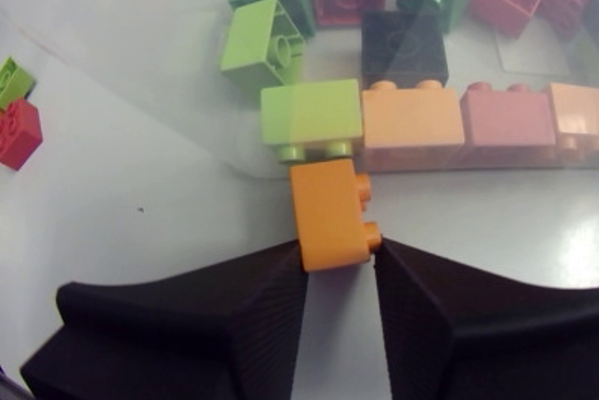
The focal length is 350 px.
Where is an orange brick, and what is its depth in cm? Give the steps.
Location: (335, 209)
Edges: (326, 160), (343, 265)
Size in pixels = √((343 - 326)² + (265 - 160)²) = 106 px
True size ≈ 3.1 cm
Distance from the camera = focal length · true size / size in pixels = 350 · 3.1 / 106 = 10.2 cm
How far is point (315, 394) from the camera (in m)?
0.10
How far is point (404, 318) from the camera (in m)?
0.07
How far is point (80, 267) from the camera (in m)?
0.12
